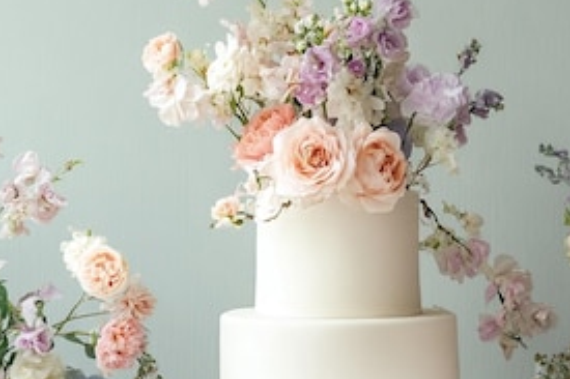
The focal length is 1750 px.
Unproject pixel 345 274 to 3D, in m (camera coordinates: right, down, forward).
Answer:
(0.08, 0.11, 2.23)

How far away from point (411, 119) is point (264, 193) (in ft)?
0.73

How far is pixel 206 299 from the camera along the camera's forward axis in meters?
2.65

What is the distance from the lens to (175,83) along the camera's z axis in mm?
2245

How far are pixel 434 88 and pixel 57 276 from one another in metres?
0.72

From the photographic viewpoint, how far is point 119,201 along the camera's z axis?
2658mm

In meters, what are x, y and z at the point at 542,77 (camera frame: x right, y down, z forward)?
(0.39, -0.17, 2.65)

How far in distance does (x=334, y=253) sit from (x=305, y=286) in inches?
2.3

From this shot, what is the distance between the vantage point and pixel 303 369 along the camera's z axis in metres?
2.19

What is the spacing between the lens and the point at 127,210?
2.66m

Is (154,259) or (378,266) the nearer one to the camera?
(378,266)

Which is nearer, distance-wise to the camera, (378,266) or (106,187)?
(378,266)

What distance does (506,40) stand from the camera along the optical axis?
265cm

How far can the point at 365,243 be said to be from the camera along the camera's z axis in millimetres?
2234

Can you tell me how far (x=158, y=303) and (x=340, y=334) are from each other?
0.53 metres

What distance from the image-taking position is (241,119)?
7.44 feet

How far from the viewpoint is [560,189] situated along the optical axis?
2.64 m

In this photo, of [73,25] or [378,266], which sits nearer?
[378,266]

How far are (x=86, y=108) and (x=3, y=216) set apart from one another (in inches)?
12.3

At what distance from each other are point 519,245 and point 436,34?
344 mm

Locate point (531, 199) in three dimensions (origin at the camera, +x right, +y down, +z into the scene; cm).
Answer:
(37, 2, 264)
